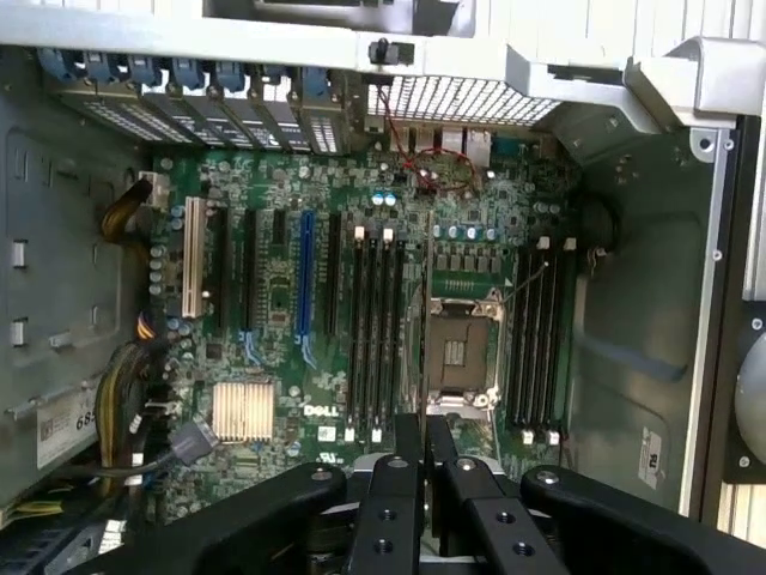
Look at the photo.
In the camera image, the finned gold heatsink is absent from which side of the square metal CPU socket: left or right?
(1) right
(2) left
(1)
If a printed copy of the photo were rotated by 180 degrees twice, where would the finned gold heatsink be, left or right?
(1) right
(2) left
(2)
